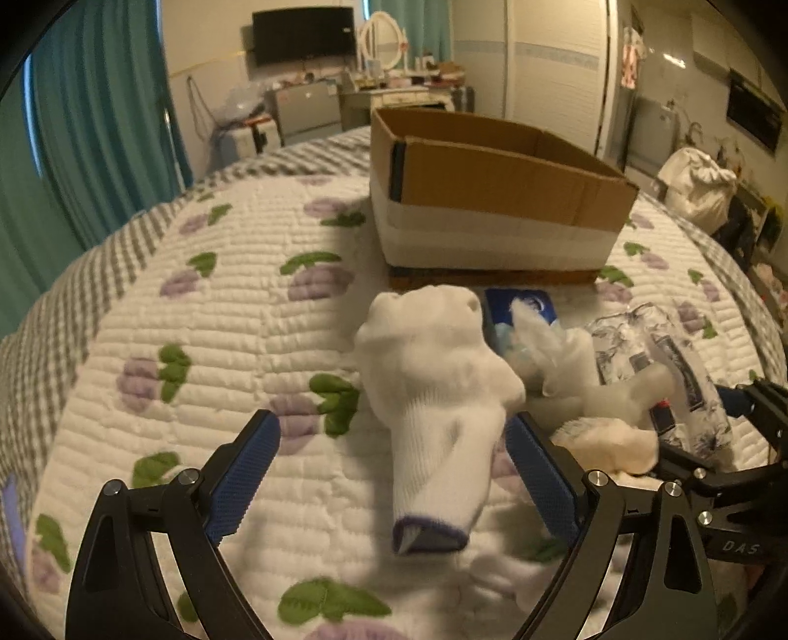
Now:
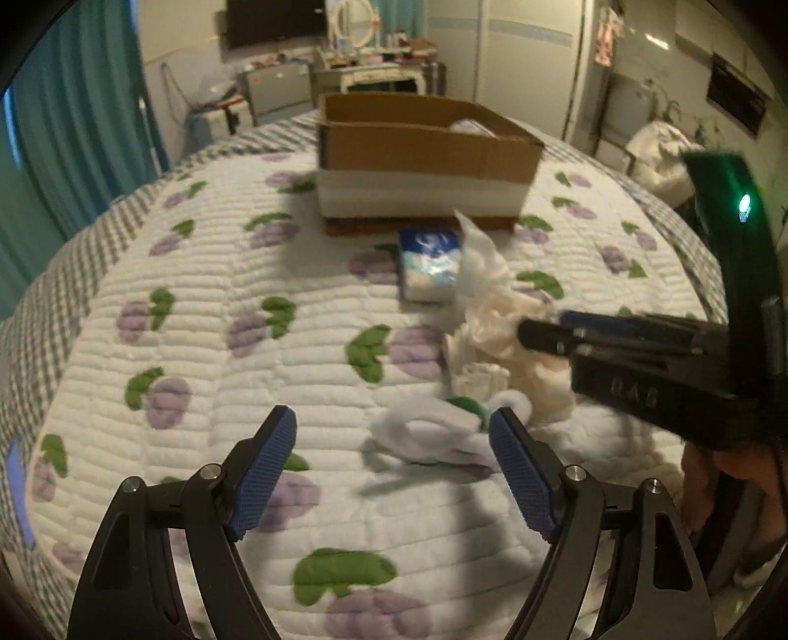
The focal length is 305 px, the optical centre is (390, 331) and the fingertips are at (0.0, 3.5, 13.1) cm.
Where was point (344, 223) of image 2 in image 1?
[415, 275]
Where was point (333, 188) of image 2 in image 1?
[404, 228]
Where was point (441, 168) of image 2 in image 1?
[534, 210]
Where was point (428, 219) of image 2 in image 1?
[512, 273]
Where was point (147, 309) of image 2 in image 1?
[155, 370]
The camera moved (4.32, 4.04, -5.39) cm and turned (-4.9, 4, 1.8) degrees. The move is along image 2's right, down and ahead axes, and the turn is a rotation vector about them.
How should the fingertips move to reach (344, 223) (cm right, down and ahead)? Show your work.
Same point in image 1: (415, 275)
Lens distortion: small
Corrected for the turn = (415, 275) rotated by (4.9, -4, -1.8) degrees = (392, 247)
Disparity in x = 392 - 344 = 48 px
Pixels from centre = 392 - 390 = 2 px
Depth = (focal length * move right - pixels from centre * move ahead) / disparity = (305 * 4.32 - 2 * (-5.39)) / 48 = (1317.6 - (-10.78)) / 48 = 1328.38 / 48 = 27.7 cm
Right of the camera: about -4.4 cm
Down from the camera: about -10.3 cm
Offset = (right, down, depth) - fingertips = (-4.4, -10.3, 27.7) - (0.0, 3.5, 13.1) = (-4.4, -13.8, 14.6) cm
Between the fingers? no
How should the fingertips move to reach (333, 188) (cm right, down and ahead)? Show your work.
Same point in image 1: (404, 228)
Lens distortion: too large to triangulate
Depth: about 23.5 cm
Right of the camera: about -4.9 cm
Down from the camera: about -12.1 cm
Offset = (right, down, depth) - fingertips = (-4.9, -12.1, 23.5) - (0.0, 3.5, 13.1) = (-4.9, -15.6, 10.4) cm
Between the fingers? no
